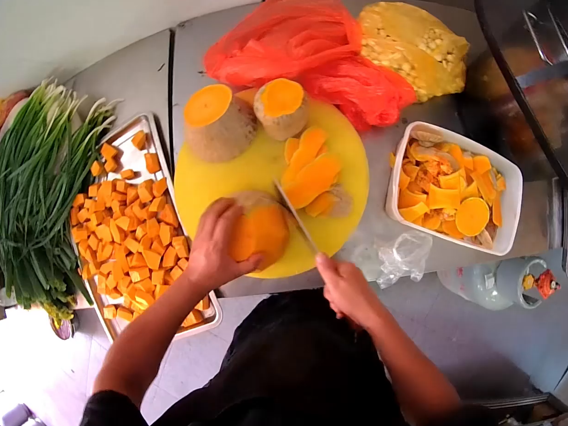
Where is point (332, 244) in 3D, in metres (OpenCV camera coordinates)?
(0.100, 0.066, 0.581)

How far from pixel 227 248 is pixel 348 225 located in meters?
0.26

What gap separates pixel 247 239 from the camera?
455mm

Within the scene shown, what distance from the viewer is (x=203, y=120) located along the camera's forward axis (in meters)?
0.49

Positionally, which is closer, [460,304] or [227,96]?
[227,96]

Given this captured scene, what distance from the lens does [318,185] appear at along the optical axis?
22.17 inches

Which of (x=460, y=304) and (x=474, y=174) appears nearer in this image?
(x=474, y=174)

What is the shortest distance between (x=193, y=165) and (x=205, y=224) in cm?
20.9

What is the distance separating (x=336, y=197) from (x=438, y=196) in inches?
8.25

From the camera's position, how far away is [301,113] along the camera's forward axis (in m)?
0.50

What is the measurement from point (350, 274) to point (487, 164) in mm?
432

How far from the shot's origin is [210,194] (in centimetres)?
61.4

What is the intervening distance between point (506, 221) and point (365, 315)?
45.3 cm

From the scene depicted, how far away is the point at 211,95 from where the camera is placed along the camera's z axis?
1.629 ft

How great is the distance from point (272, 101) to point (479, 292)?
1.05 metres

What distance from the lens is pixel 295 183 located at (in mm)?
566

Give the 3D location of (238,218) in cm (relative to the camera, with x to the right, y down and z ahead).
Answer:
(-7.3, 0.9, 45.3)

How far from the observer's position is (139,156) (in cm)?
67.9

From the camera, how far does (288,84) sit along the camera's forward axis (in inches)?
19.09

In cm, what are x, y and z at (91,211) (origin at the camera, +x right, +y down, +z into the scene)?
(-53.2, -2.7, 65.4)
